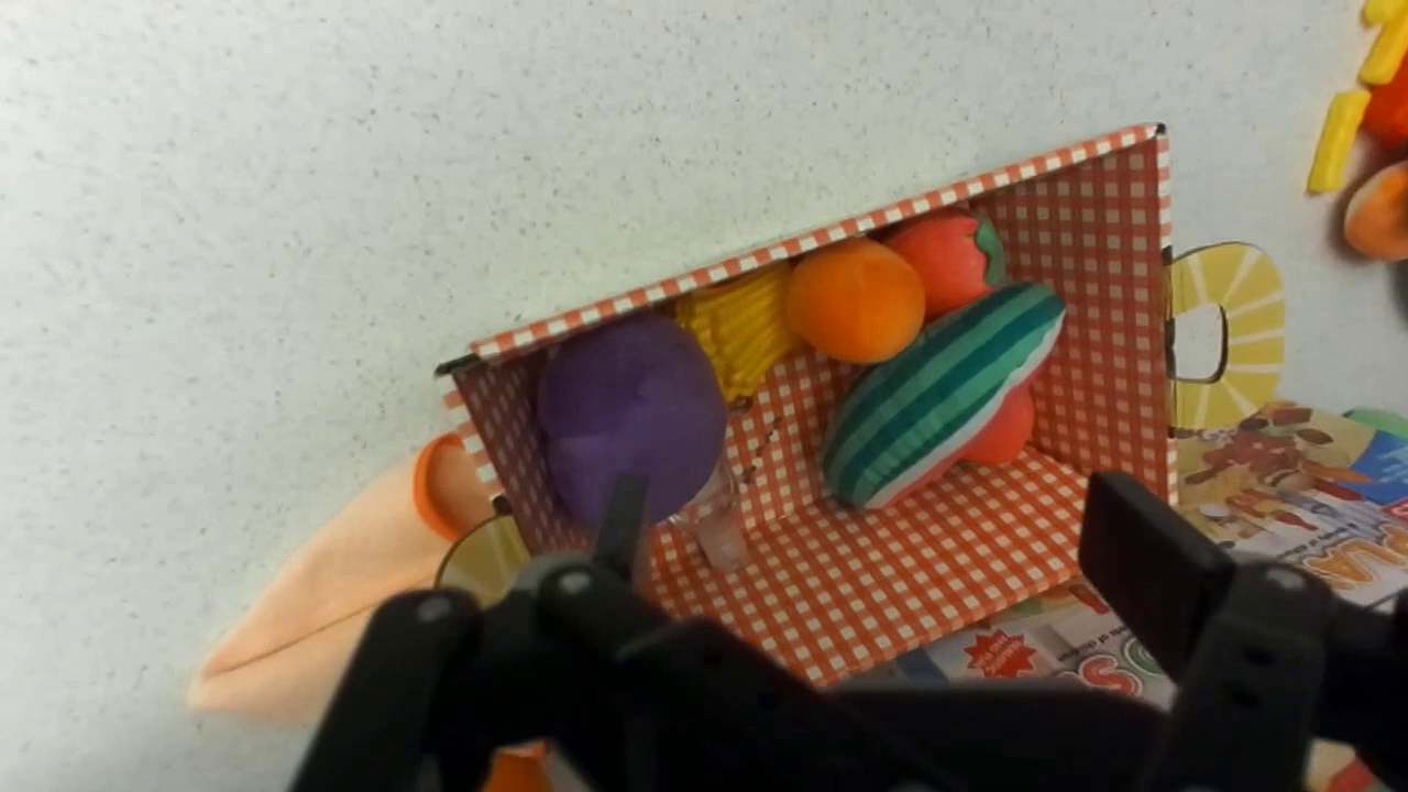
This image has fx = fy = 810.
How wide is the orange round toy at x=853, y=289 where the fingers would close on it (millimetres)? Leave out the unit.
55
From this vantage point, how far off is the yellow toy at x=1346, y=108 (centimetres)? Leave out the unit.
42.8
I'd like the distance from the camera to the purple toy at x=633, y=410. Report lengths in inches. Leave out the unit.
11.3
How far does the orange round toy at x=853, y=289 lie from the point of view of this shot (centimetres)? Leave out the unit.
31.0
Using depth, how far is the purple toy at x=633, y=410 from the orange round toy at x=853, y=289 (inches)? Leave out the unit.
3.8
